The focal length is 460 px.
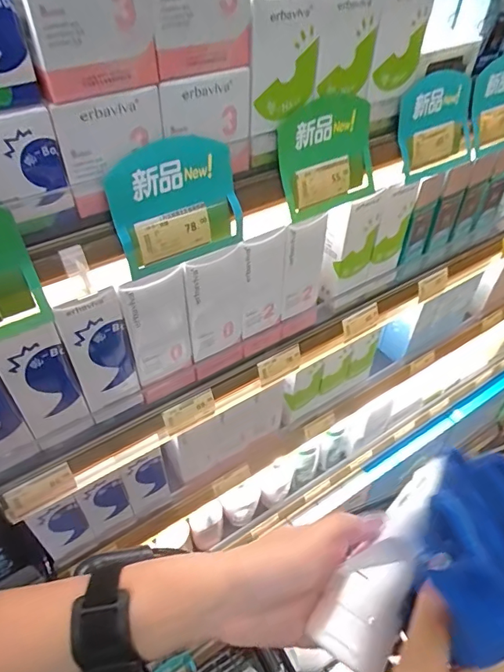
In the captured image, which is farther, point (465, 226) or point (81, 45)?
point (465, 226)

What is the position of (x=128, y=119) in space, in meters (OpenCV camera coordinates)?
(-0.087, -0.151, 0.324)

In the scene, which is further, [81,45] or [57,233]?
[57,233]

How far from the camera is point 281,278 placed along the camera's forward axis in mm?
519

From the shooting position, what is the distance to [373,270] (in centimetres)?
61.5

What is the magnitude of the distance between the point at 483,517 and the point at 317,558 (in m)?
0.09

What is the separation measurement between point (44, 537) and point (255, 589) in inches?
14.59

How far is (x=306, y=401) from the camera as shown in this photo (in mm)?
717

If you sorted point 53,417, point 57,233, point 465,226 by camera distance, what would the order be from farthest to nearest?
point 465,226 > point 53,417 > point 57,233

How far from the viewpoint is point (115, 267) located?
14.53 inches

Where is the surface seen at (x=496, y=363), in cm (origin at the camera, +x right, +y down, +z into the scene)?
(61.9, 7.3, 119.6)

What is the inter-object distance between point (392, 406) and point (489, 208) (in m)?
0.39

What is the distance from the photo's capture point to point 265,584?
0.26m

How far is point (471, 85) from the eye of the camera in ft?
1.71

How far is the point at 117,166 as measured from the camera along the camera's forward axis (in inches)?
13.13

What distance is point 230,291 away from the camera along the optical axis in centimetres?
48.2

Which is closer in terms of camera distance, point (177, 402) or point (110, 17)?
point (110, 17)

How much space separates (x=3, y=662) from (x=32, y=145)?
0.32 metres

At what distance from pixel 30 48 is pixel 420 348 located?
0.76 meters

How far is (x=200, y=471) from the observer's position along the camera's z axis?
646mm

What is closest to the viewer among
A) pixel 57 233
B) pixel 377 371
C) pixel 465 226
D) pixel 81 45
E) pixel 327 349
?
pixel 81 45

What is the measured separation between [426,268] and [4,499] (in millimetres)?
620

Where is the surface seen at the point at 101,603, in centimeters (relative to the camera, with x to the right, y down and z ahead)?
(-9.0, 16.0, 26.3)
